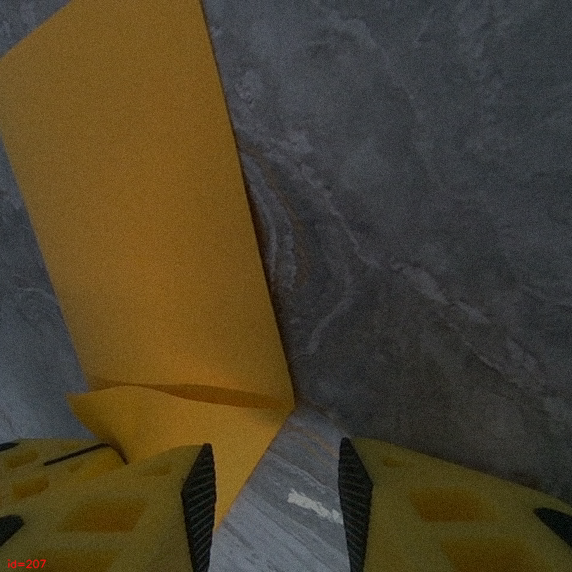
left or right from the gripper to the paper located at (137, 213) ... Left.
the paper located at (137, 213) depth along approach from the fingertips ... 0.046m.
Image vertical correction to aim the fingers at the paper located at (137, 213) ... Up.
